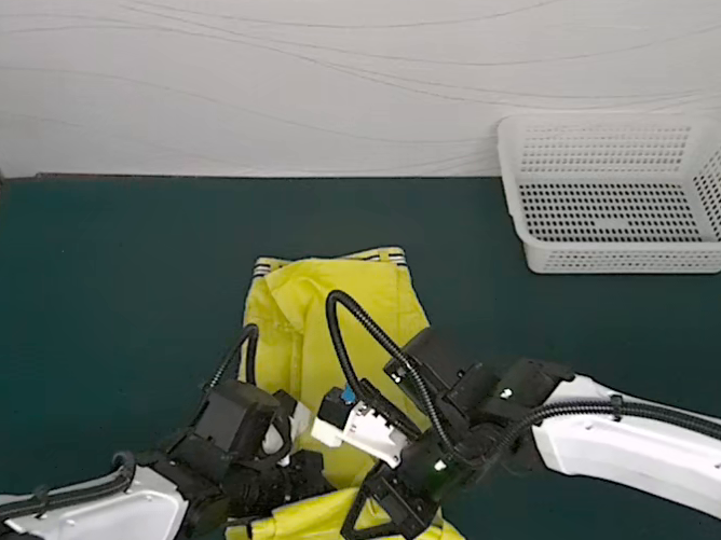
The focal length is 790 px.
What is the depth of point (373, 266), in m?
1.068
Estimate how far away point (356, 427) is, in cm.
74.7
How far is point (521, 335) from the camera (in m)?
1.119
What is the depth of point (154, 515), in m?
0.601
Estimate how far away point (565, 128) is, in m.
1.194
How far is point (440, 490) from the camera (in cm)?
72.1
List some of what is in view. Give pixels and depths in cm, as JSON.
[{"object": "white plastic perforated basket", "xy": [680, 195], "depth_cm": 121.4}]
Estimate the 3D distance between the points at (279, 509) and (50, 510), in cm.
26.5
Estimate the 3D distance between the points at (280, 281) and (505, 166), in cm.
36.8
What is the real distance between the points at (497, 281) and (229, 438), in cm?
53.1
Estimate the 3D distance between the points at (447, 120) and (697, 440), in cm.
73.6
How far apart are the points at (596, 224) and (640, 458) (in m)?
0.684
